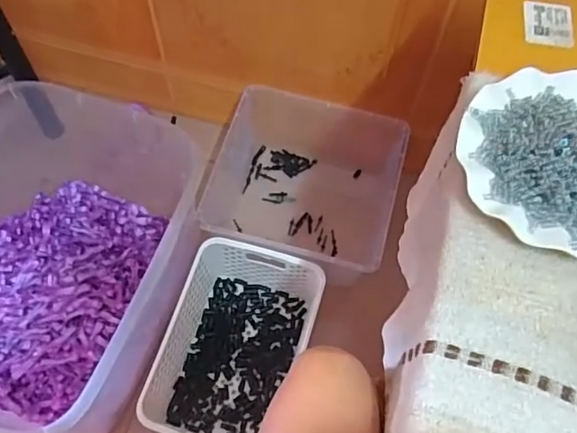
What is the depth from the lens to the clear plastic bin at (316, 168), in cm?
96.5
